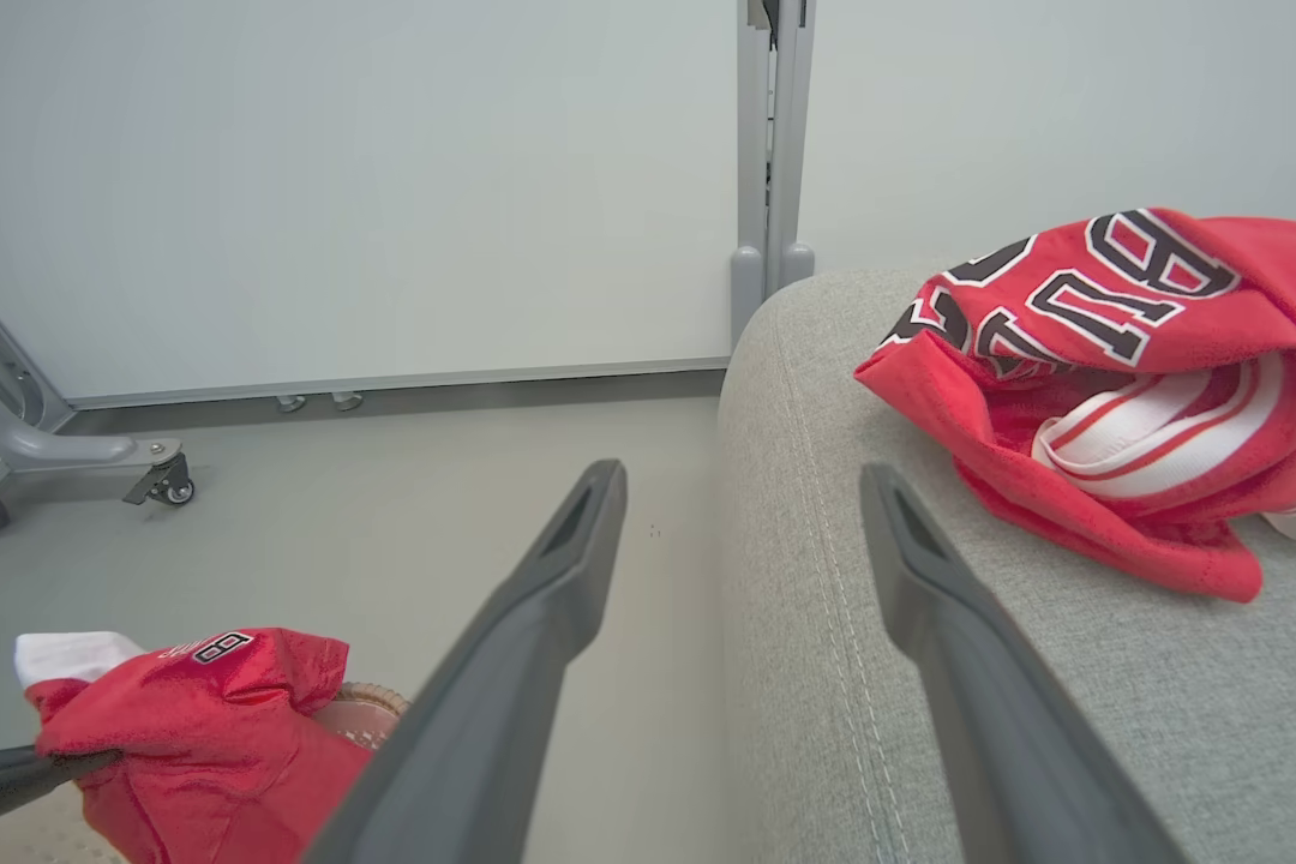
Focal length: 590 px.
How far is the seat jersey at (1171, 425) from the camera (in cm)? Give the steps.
Actual size ≈ 12.9 cm
Edge pixels: (1157, 585), (1190, 217)
Apparent size = √((1190 - 1157)² + (585 - 217)²) = 369 px
Depth = focal length × actual size / apparent size = 590 × 12.9 / 369 = 20.6 cm
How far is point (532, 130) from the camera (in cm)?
62.7
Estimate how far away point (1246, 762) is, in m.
0.16
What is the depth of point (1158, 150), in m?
0.69
